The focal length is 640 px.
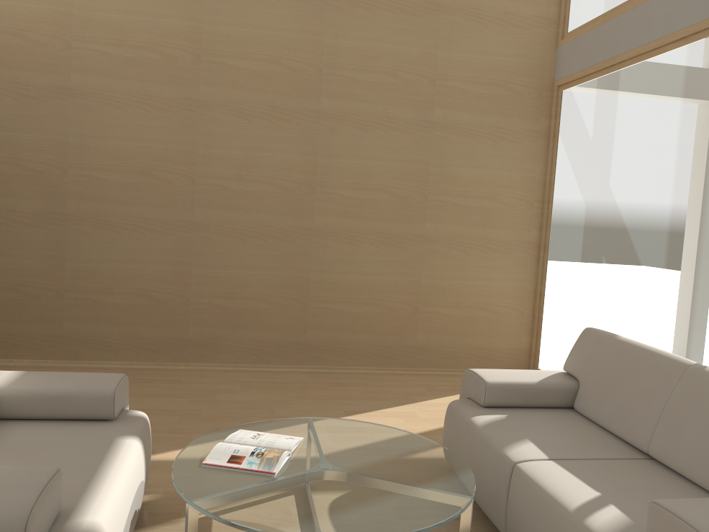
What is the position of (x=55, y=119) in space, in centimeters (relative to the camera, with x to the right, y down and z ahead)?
(-238, -116, 507)

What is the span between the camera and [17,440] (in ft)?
8.10

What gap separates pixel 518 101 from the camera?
225 inches

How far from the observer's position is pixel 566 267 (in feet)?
17.8

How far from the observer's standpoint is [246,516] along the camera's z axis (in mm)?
2099

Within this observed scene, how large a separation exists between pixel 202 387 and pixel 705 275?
3529 millimetres

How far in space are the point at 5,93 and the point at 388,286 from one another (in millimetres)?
3461

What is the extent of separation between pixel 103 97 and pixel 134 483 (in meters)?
3.68

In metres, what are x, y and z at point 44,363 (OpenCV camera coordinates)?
(-2.53, 0.80, 5.20)

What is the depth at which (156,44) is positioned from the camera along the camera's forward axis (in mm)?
5150

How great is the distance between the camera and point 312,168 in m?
5.45

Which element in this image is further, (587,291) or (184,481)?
(587,291)

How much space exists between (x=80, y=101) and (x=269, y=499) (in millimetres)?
4031

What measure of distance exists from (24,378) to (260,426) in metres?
1.06

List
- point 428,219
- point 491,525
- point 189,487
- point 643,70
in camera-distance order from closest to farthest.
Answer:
point 189,487 → point 491,525 → point 643,70 → point 428,219

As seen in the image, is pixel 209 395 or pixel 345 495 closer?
pixel 345 495

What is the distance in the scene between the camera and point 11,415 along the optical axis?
2.67 m

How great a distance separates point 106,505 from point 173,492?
1079 mm

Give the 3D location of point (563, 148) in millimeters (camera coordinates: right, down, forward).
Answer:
(1829, -1024, 5580)

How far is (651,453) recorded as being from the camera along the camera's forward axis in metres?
2.72

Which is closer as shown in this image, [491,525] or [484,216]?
[491,525]

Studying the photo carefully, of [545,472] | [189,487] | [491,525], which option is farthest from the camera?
[491,525]

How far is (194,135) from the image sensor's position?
5259 mm
